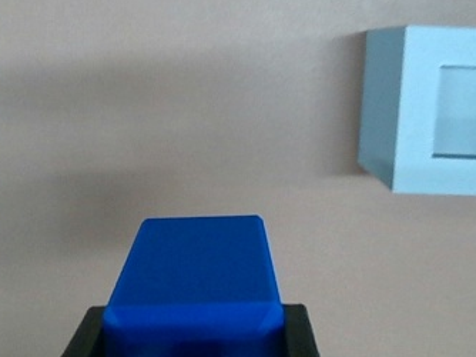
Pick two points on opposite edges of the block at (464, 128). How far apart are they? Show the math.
Physical size ≈ 9.0 cm
Opposite edges: (462, 195), (468, 29)
Size in the image = √((468 - 462)² + (195 - 29)²) = 166 px
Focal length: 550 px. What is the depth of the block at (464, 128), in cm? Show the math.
Distance = focal length × physical size / size in the image = 550 × 9.0 / 166 = 29.8 cm
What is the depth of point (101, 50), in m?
0.36
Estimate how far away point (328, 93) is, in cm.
37.1
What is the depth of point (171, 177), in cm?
37.6
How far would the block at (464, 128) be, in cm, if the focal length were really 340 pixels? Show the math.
Distance = focal length × physical size / size in the image = 340 × 9.0 / 166 = 18.4 cm
